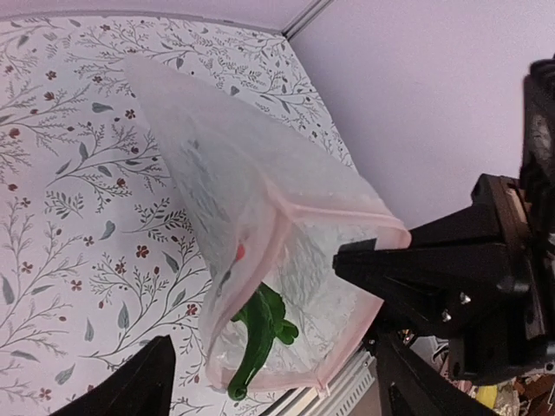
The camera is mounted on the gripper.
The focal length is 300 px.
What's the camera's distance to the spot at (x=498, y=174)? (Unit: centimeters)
52.5

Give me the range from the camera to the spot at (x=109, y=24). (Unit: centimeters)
39.9

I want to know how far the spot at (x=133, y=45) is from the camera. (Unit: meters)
0.419

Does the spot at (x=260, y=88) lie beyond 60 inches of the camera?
no

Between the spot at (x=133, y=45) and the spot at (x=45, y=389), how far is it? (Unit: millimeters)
518

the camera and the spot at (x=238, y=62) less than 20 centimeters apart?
no

